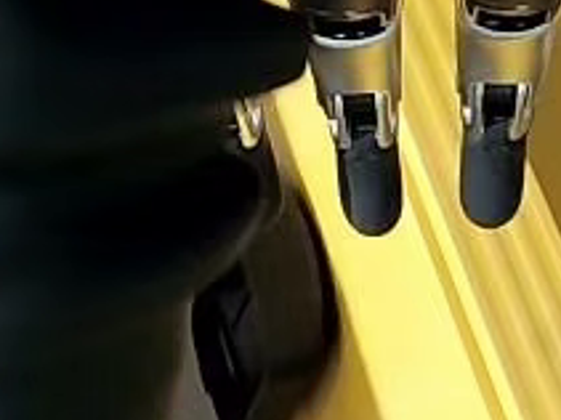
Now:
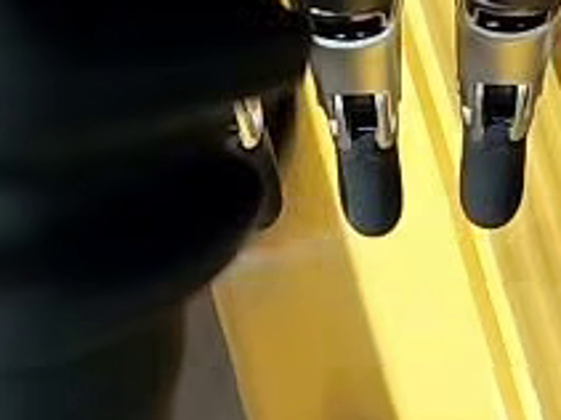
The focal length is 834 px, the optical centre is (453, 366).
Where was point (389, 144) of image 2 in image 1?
on the gripper
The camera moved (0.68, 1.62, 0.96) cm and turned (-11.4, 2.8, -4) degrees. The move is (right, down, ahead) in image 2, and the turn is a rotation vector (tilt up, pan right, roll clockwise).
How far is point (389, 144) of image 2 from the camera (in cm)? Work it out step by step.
In image 1: it moves with the camera, so can't triangulate
Depth ≈ 15.7 cm
